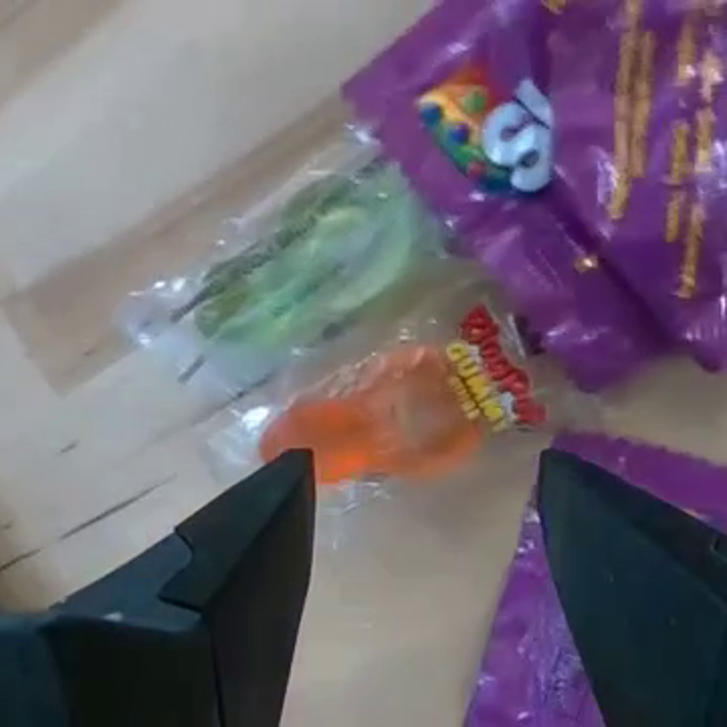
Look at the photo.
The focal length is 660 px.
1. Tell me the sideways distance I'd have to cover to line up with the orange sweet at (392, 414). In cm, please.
Left 0.7 centimetres.
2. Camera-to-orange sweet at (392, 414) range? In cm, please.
About 12.3 centimetres.
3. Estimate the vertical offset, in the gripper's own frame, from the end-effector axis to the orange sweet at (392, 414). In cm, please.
Up 0.5 centimetres.
